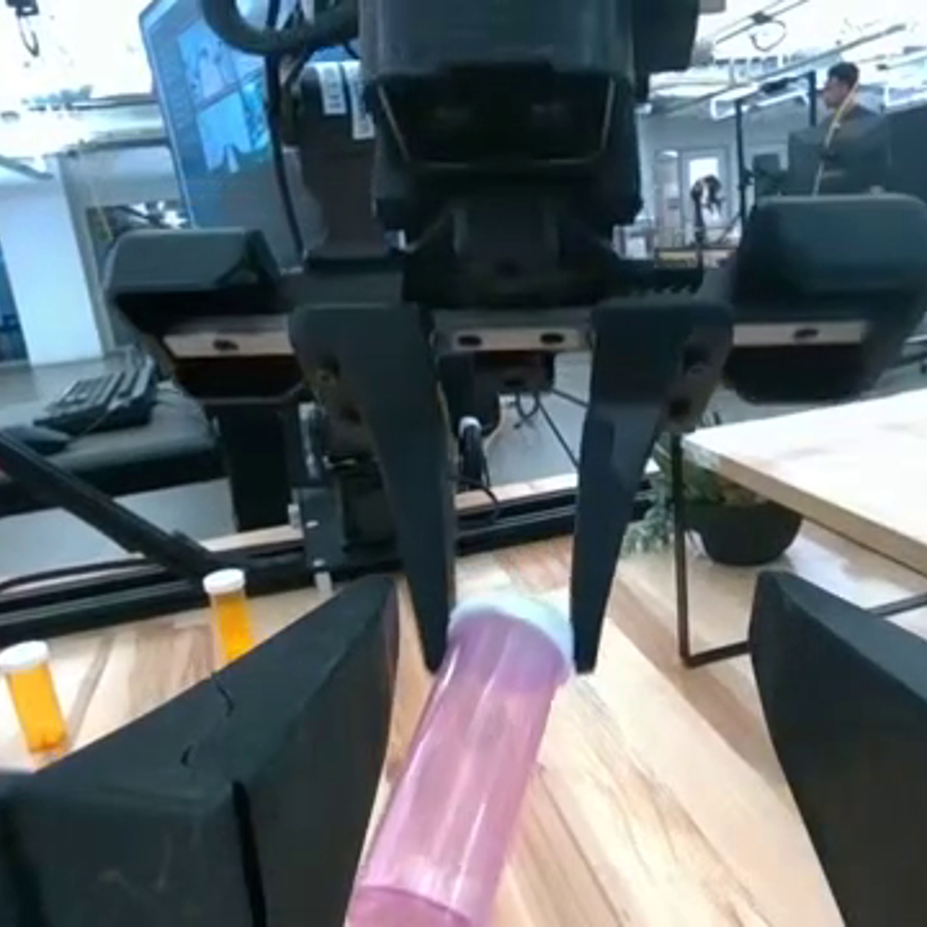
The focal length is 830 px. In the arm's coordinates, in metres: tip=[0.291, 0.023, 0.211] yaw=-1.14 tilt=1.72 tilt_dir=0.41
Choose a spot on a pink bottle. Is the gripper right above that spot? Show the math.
Pink bottle: at (441, 848)
Where the gripper would land: below the picture
Offset right in the picture: about -0.025 m
Offset up in the picture: about 0.013 m
Picture right, in the arm's axes = (cos(yaw), sin(yaw)) = (cos(-1.14), sin(-1.14)) = (0.418, -0.909)
Picture up, in the arm's axes = (-sin(yaw), cos(yaw)) = (0.909, 0.418)
Move = offset right * picture right + offset up * picture up = -0.025 * (0.418, -0.909) + 0.013 * (0.909, 0.418) = (0.001, 0.028) m
New position = tip + move = (0.291, 0.023) + (0.001, 0.028) = (0.292, 0.051) m
Length of the move = sqrt(0.001^2 + 0.028^2) = 0.028 m
Lined up (within 0.02 m)? 0.028 >= 0.02, so no
